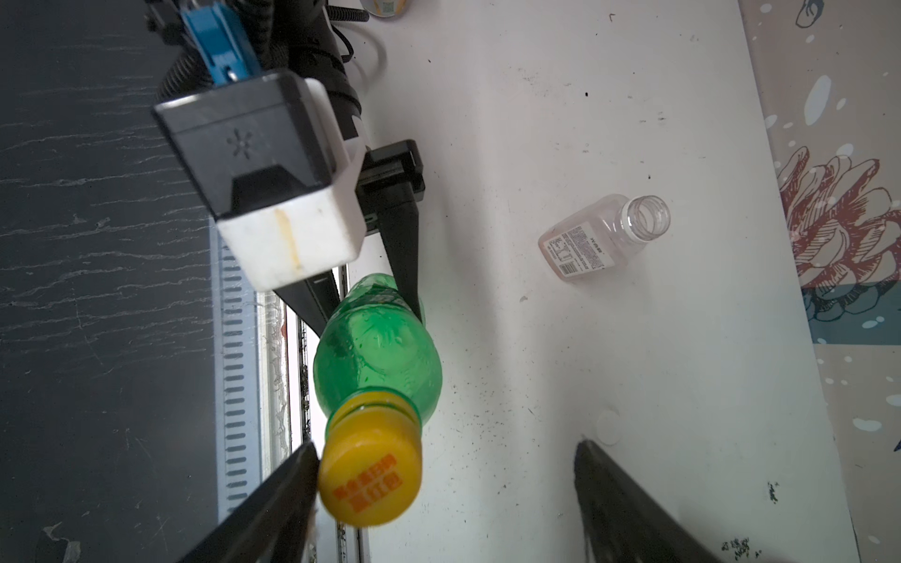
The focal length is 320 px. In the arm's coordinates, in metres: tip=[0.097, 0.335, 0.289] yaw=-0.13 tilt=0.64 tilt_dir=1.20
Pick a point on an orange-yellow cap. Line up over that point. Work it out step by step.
Orange-yellow cap: pixel (371, 480)
Where the gripper would land: (430, 412)
Gap right in the image ≈ -0.023 m
Gap up in the image ≈ -0.003 m
Image right, in the arm's axes = (cos(yaw), sin(yaw)) = (cos(-0.13), sin(-0.13)) = (0.992, -0.130)
Image up, in the arm's axes = (-sin(yaw), cos(yaw)) = (0.130, 0.992)
Move = gap right · image right + gap up · image up = -0.023 · (0.992, -0.130) + (-0.003) · (0.130, 0.992) = (-0.023, 0.000) m
Goal = tip + move = (0.097, 0.335) + (-0.023, 0.000) = (0.074, 0.335) m
Length of the move = √((-0.023)² + 0.000²) = 0.023 m
Already lined up (within 0.02 m)? 0.023 ≥ 0.02, so no
